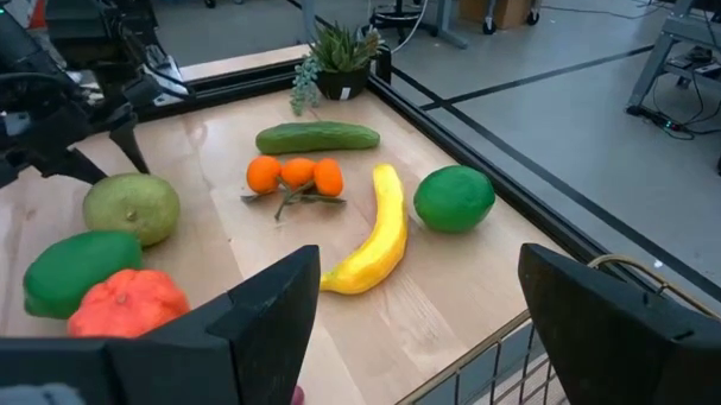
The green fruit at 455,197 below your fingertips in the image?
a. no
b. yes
a

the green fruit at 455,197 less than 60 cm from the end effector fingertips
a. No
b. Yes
b

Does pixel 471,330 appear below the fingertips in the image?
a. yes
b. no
a

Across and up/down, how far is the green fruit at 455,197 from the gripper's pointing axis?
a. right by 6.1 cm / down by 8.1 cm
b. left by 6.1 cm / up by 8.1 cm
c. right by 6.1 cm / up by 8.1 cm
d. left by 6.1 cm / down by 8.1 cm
a

